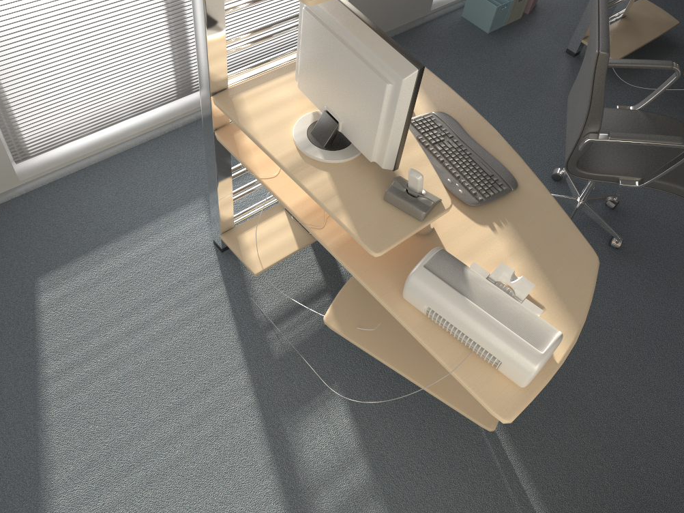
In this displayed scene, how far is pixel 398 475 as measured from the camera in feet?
7.34

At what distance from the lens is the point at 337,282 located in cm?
273

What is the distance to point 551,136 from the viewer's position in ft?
11.6

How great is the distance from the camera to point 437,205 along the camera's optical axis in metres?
1.86

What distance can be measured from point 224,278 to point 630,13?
346 centimetres

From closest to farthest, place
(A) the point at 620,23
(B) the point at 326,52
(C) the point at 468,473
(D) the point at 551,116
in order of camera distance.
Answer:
(B) the point at 326,52 → (C) the point at 468,473 → (D) the point at 551,116 → (A) the point at 620,23

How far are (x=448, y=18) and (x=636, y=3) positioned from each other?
1378mm

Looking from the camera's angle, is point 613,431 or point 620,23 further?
point 620,23

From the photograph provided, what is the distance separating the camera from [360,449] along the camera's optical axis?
7.48 ft

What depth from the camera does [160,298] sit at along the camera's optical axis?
2.57 metres

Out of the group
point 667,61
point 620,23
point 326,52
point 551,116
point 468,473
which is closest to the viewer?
point 326,52

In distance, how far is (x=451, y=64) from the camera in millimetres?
3845

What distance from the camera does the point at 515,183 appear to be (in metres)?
2.17

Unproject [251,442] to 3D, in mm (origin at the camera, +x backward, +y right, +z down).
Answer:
(-2250, -335, 691)

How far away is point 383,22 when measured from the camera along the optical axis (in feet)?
12.6

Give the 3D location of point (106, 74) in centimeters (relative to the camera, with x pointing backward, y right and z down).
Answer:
(-282, -110, -85)

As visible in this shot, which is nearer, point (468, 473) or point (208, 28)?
point (208, 28)

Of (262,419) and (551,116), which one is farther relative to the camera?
(551,116)

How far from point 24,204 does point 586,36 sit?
3.48 m

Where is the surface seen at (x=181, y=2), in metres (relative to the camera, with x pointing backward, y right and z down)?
(-2.83, -0.75, -1.19)

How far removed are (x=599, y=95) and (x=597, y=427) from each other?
51.7 inches

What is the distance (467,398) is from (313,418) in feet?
1.96

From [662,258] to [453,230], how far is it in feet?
5.28
